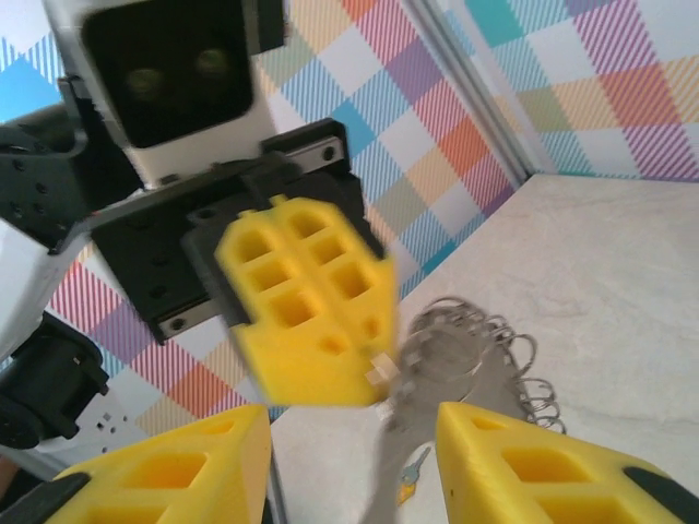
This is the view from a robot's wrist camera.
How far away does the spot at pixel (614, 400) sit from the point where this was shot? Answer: Around 42.3 centimeters.
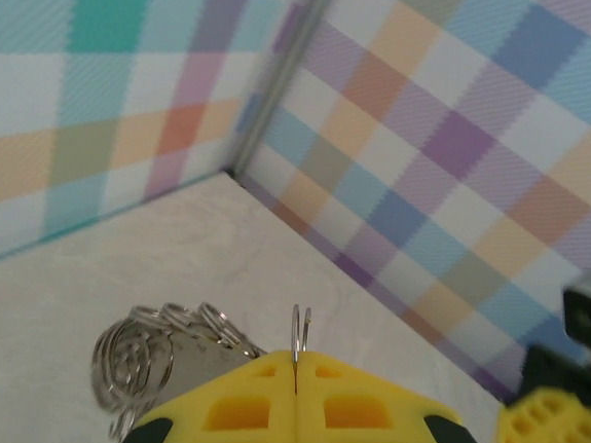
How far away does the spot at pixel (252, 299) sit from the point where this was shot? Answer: Around 62.1 centimeters.
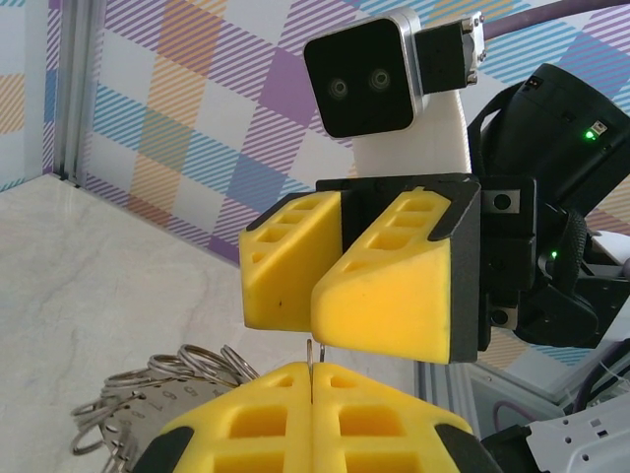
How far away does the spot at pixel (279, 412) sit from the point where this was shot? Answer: Around 7.1 centimeters.
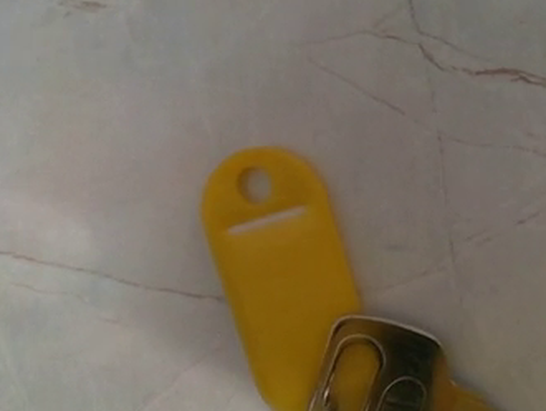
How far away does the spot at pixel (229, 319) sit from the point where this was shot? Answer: Around 11.5 centimeters.
